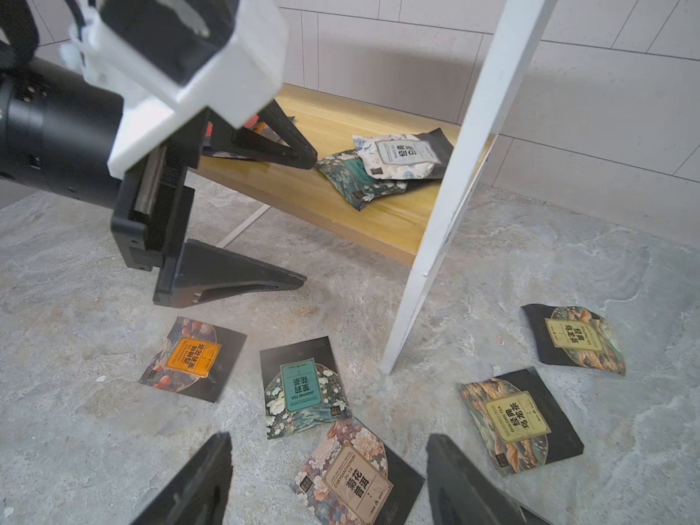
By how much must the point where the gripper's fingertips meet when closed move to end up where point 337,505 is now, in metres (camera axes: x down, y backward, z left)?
(0.134, -0.143, 0.004)

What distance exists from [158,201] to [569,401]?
0.393 metres

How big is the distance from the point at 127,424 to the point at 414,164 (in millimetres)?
350

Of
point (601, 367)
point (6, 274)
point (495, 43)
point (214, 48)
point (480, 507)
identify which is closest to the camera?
point (480, 507)

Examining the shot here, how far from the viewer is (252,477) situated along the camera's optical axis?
245mm

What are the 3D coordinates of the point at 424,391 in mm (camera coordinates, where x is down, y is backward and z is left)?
(126, -305, -75)

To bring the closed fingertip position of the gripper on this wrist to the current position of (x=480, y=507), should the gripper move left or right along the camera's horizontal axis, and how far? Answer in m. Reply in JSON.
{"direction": "right", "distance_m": 0.035}

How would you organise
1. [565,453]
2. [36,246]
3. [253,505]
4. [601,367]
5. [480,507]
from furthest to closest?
[36,246] > [601,367] > [565,453] > [253,505] > [480,507]

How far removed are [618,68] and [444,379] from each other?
451 millimetres

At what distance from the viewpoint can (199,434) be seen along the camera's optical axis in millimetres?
264

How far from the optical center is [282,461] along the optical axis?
0.254m

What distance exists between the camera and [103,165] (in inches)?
5.01

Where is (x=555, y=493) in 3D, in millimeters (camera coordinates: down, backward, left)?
(183, -254, -174)

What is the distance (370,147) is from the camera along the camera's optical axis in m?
0.271

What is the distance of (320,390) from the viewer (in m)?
0.295

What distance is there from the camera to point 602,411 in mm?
304

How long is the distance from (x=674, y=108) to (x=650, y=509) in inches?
17.68

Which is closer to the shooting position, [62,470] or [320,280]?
[62,470]

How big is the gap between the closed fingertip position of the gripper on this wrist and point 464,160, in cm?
13.0

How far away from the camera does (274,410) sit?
0.282 m

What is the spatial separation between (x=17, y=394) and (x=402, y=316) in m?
0.402

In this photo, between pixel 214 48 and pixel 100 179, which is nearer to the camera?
pixel 214 48

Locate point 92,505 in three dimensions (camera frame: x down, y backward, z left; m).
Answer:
(0.191, -0.222, 0.218)

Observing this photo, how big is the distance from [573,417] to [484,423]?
90 mm

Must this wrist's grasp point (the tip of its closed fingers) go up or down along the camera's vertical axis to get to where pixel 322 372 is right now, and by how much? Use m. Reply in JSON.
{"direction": "down", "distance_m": 0.055}

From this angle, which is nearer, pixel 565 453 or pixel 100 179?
pixel 100 179

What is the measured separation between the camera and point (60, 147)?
0.122 m
